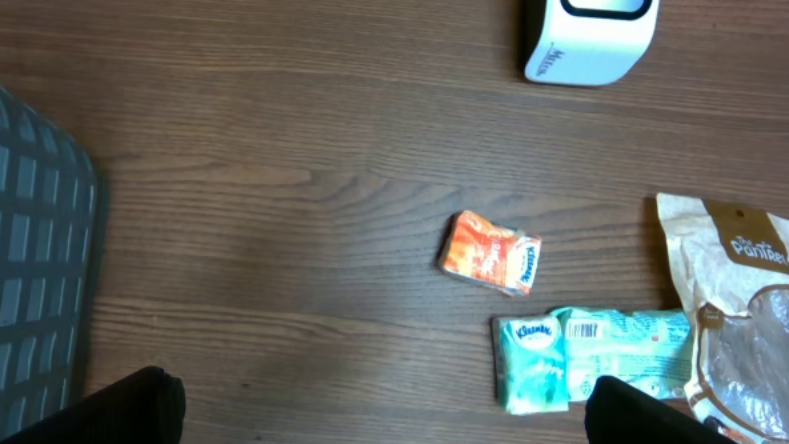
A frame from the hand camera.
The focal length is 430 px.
### Please state the horizontal and vertical adjustment that aligns the gripper's axis with the white scanner. Measure in cm.
I'd say 16.1 cm right and 6.9 cm up.

### Say whether the grey gridded bin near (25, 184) is left of the gripper.
Yes

### teleop check: sideways distance from claw to the orange packet near (491, 255), in cm?
8.7 cm right to line up with the orange packet near (491, 255).

### Is the teal packet near (527, 338) positioned to the left or right of the gripper in this frame?
right

### What depth does the camera see the white scanner at, in cm?
33.5 cm or so.

